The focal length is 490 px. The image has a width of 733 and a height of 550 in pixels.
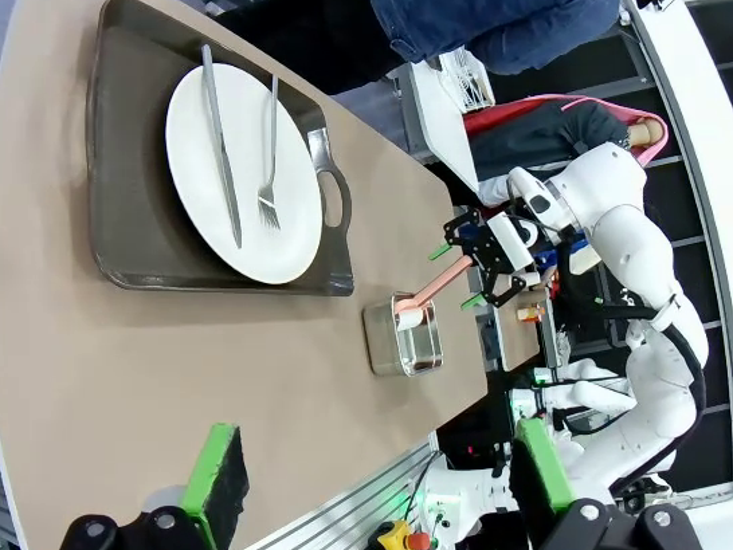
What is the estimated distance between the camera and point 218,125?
0.474 meters

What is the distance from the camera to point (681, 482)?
392.5 cm

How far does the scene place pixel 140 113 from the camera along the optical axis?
1.327ft

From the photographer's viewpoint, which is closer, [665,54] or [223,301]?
[223,301]

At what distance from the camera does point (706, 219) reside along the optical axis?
12.768ft

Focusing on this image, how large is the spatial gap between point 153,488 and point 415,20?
99.8 cm

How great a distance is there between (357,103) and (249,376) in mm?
2754

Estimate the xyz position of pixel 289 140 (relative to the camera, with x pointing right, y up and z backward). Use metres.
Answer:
(-0.098, 0.172, -0.599)

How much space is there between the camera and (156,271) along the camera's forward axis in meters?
0.391

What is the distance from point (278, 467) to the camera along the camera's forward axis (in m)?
0.474

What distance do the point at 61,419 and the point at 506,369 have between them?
79.87 inches

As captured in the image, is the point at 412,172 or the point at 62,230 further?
the point at 412,172

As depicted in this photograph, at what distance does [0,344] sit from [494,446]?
206.8 centimetres

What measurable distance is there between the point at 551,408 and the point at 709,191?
3174 millimetres

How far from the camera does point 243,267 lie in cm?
47.3

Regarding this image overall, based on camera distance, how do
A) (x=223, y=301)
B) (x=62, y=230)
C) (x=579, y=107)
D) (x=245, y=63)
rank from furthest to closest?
(x=579, y=107) → (x=245, y=63) → (x=223, y=301) → (x=62, y=230)

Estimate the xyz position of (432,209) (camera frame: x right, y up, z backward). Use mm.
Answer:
(158, 156, -1152)

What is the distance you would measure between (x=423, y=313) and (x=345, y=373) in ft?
0.728

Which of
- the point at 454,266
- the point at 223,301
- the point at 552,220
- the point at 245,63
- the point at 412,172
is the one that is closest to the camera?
the point at 223,301

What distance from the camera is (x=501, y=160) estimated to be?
2.040m

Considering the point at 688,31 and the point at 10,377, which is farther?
the point at 688,31

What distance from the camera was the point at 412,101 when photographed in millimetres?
1401

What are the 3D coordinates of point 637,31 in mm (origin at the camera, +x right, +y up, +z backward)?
(2904, 2678, -4258)
